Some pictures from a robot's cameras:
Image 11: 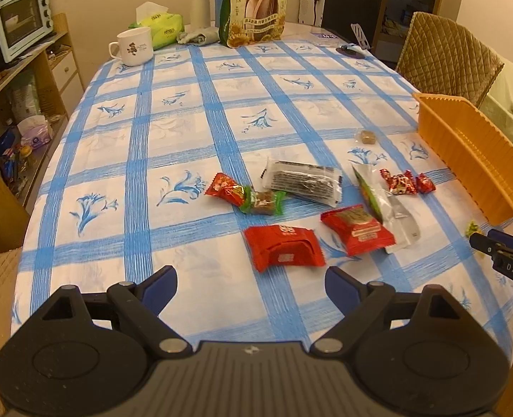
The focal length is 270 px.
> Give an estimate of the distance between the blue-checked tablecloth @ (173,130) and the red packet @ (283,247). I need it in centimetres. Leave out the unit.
24.6
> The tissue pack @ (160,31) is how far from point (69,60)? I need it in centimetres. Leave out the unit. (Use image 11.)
83.9
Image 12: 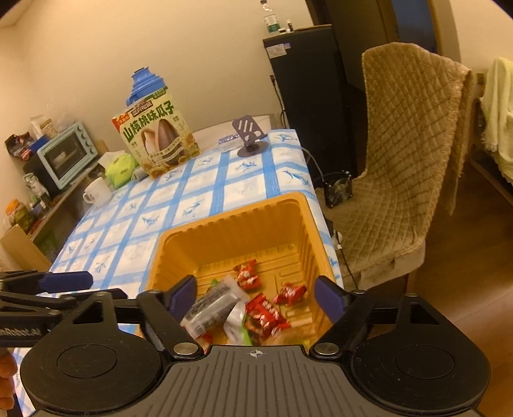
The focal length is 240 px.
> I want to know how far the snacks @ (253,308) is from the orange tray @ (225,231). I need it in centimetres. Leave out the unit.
12.3
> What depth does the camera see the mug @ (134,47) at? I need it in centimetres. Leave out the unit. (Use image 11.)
48.2
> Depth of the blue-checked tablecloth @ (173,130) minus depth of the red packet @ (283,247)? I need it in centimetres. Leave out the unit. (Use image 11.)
13.6
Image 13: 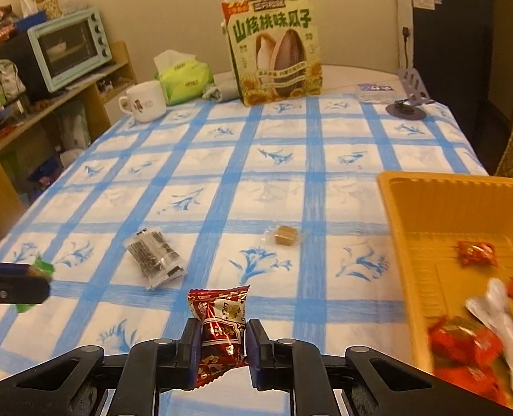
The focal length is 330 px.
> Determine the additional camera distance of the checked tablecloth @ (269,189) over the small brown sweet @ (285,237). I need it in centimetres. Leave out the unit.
9.1
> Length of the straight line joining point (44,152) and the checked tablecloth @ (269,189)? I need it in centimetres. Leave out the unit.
138.8
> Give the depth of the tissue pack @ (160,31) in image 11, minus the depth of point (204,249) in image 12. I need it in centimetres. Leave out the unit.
21.8
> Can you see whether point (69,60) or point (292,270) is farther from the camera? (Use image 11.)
point (69,60)
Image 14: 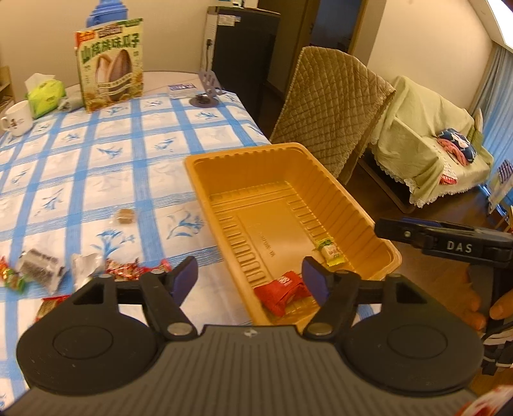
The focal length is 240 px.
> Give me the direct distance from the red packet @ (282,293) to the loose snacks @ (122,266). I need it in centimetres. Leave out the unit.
19.7
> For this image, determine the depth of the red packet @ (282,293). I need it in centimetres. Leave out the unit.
25.8
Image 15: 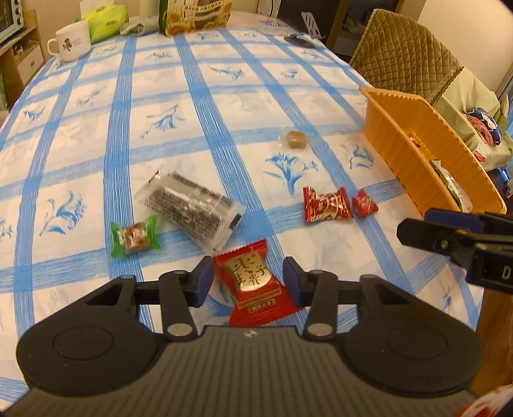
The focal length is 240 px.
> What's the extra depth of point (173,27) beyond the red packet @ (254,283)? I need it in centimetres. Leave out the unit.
29.3
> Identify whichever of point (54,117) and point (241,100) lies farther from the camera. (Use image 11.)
point (54,117)
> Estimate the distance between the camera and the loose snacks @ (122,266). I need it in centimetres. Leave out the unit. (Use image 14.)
25.8
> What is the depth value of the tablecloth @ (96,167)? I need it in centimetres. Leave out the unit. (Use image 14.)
38.9
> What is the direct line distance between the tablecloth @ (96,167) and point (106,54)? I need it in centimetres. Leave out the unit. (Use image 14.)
34.3
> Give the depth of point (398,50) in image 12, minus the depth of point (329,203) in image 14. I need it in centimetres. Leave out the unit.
8.3
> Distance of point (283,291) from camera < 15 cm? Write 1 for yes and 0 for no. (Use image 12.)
0
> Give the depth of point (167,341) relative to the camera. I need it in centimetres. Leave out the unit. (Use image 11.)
6.1
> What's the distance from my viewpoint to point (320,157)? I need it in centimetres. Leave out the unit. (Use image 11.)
33.4
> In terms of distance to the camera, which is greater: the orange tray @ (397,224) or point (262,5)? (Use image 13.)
point (262,5)
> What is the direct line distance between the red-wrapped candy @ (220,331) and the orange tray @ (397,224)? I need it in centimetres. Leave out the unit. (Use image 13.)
20.7
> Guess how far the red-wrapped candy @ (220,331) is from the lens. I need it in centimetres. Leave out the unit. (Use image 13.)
13.0
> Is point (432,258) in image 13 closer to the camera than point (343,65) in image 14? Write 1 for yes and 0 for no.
1
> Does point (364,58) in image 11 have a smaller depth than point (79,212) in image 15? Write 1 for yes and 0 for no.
0
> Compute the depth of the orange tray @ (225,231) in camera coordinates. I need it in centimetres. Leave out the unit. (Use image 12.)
33.5
